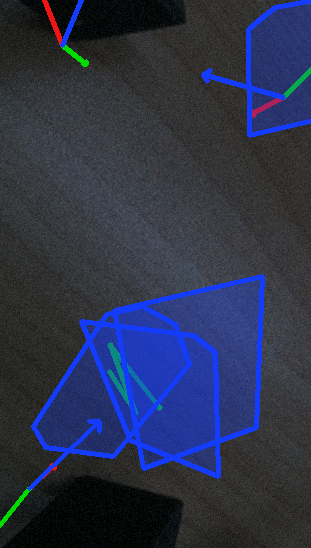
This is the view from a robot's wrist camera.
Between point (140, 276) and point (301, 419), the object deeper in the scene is point (301, 419).
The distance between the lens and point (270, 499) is 4.8 inches.
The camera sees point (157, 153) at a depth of 4.0 inches.
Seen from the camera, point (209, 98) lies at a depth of 4.1 inches.
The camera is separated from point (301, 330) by 4.8 inches.
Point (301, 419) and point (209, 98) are 3.4 inches apart.
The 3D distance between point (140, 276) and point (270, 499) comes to 2.7 inches.
